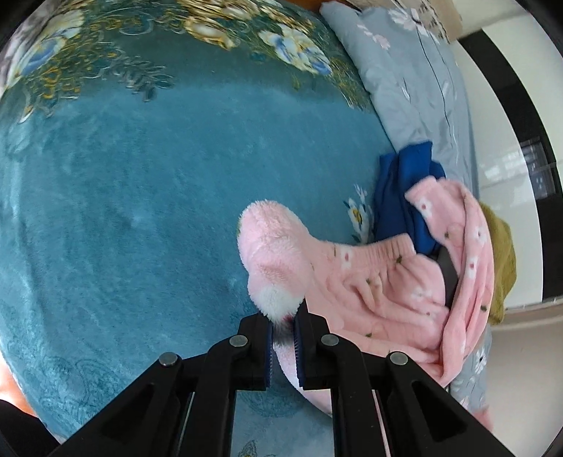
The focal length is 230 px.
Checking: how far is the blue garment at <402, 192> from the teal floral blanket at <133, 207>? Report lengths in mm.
382

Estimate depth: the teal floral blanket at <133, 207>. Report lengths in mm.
162

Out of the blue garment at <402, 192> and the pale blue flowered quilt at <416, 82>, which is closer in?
blue garment

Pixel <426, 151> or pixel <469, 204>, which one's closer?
pixel <469, 204>

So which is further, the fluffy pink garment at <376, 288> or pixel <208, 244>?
fluffy pink garment at <376, 288>

